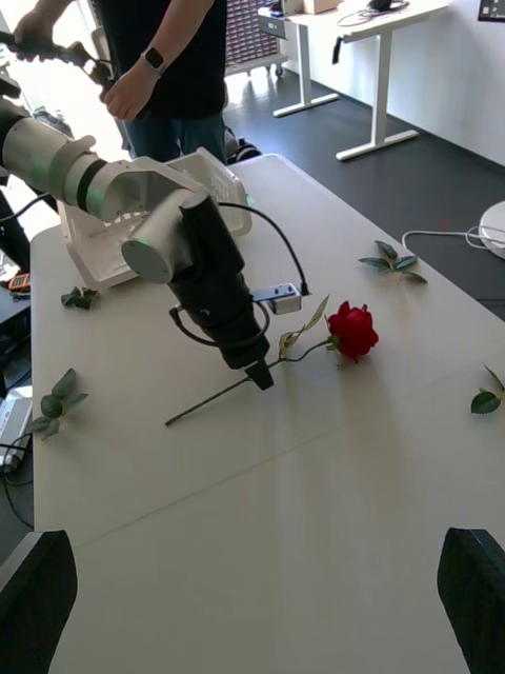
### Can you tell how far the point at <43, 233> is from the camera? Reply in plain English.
Close to 109.4 cm.

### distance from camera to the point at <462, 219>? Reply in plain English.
209.4 cm from the camera.

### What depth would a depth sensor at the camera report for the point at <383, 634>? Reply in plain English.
Its depth is about 39.3 cm.

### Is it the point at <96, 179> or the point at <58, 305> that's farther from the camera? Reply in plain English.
The point at <58, 305> sits farther back.

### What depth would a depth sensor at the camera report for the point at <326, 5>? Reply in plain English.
Maybe 264.0 cm.

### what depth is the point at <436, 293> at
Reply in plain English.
The depth is 70.0 cm.

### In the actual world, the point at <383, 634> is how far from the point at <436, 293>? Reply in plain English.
Around 51.1 cm, point to point.

